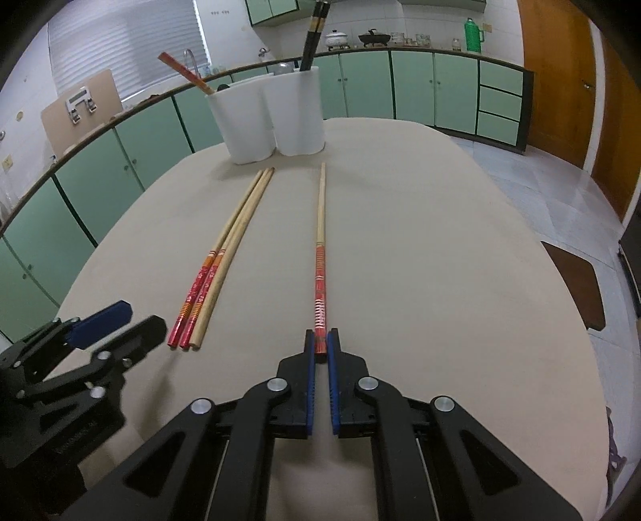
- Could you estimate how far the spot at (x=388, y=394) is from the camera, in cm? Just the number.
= 7.0
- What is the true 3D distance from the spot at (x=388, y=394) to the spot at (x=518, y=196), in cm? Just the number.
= 148.8
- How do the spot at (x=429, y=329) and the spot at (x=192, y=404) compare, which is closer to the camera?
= spot at (x=192, y=404)
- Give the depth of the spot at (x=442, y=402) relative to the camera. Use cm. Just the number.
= 6.2
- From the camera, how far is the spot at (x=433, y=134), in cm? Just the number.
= 31.6
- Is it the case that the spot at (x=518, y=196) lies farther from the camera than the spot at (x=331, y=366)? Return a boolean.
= true
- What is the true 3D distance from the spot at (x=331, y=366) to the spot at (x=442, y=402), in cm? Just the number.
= 4.5
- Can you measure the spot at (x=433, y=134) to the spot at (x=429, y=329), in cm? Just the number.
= 33.8
